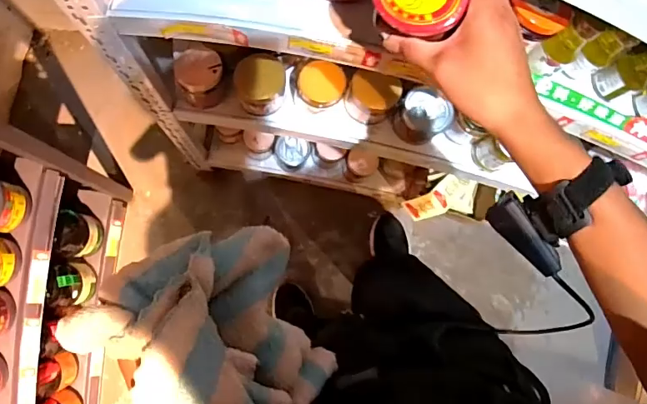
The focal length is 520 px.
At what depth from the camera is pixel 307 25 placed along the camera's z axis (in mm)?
510

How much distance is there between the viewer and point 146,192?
134.6 centimetres

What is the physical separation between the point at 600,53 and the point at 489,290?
3.500 feet

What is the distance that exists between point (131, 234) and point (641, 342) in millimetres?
1255

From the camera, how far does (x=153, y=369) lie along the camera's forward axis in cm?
30.0

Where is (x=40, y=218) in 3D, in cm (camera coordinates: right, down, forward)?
(-50.3, 0.4, 82.5)

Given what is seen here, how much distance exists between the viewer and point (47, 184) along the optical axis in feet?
2.738

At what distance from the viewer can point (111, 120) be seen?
1.391 metres

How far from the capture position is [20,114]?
1306 mm

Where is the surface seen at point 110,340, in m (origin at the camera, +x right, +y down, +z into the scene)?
(-0.143, 0.088, 0.314)

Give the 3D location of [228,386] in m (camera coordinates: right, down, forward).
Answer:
(-0.062, 0.119, 0.315)

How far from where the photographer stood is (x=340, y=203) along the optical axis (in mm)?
1351

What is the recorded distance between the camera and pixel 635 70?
471mm

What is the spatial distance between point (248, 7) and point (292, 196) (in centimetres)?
85.4

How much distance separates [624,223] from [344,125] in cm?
59.2

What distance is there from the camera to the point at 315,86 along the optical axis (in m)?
0.792
